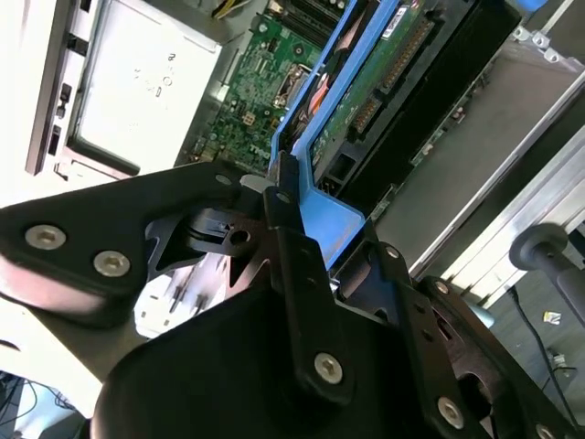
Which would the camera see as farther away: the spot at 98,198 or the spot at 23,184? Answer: spot at 23,184
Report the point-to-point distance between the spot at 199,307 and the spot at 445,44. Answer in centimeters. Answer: 51.3
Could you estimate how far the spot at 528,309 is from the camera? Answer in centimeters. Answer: 171.4
